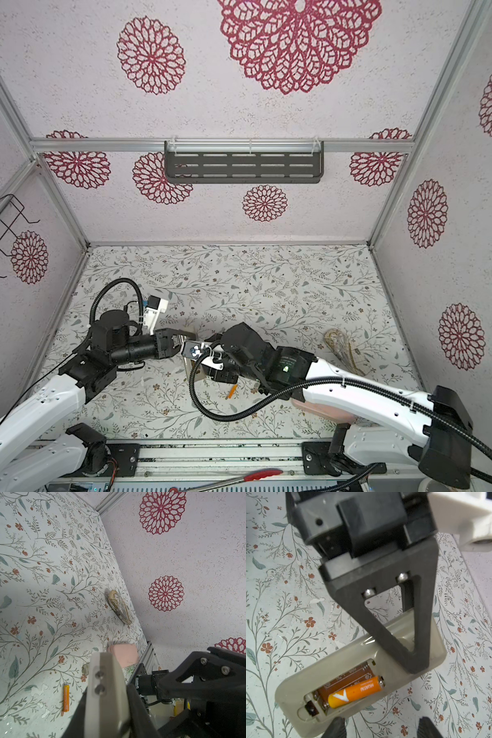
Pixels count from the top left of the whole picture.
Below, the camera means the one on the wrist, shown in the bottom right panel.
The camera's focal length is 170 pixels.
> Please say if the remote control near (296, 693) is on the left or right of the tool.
left
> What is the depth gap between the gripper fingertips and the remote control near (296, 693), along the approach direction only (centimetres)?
roughly 2.7 cm
